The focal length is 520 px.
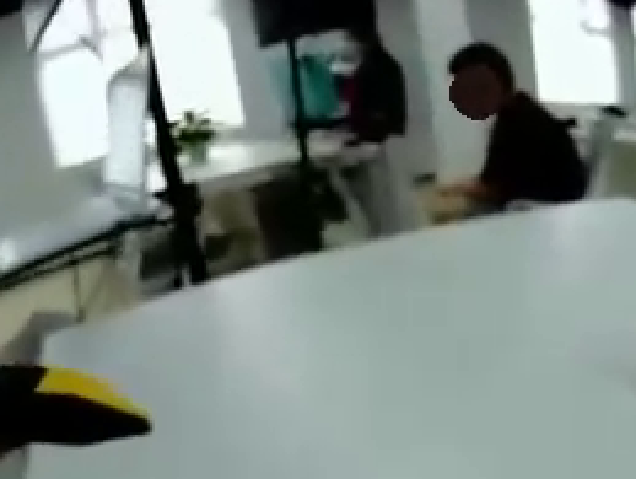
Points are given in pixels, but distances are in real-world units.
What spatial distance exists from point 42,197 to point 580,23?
5245mm

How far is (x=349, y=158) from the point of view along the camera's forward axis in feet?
7.34

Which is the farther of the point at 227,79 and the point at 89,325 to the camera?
the point at 227,79

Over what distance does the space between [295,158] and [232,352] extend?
182.7 cm

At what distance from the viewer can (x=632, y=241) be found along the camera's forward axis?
742 mm

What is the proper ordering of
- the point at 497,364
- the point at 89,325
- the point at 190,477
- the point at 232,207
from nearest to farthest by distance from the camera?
the point at 190,477 < the point at 497,364 < the point at 89,325 < the point at 232,207

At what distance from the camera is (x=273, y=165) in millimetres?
2175

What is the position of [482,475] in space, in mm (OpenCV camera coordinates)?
(108, 146, 297)

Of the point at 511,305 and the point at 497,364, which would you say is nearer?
the point at 497,364

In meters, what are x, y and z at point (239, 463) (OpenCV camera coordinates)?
(-0.056, 0.156, 0.338)

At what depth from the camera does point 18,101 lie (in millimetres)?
3483

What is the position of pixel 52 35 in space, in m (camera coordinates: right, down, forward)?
(-1.978, -1.730, 3.490)

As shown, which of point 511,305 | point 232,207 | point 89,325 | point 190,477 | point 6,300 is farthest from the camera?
point 6,300

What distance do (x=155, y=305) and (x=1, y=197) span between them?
3677 mm

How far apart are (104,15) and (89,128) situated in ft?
3.07

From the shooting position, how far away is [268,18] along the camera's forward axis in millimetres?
1890

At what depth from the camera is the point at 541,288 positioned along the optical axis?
58.6cm

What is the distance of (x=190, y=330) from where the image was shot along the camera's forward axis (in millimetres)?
581

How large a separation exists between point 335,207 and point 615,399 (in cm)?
214.7

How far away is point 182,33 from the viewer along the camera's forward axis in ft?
12.72

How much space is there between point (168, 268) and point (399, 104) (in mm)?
1282

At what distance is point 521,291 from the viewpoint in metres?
0.58

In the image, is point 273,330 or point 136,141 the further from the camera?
point 136,141
